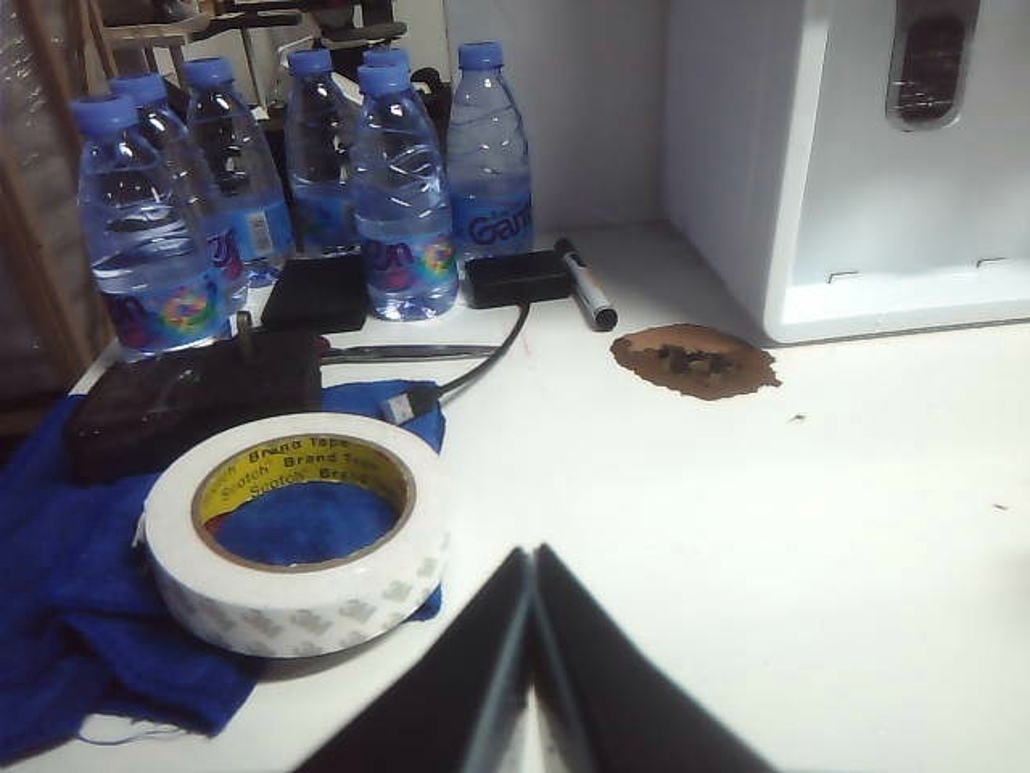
Where would the tape roll land, top or bottom, once the image is given a quarter-turn counterclockwise? -> bottom
Making a collage where they overlap and the real depth order is kept, which of the bottle at (403, 197) or the tape roll goes behind? -> the bottle
Would the tape roll need a longer hook than the bottle at (403, 197) to pull it in to the camera? -> no
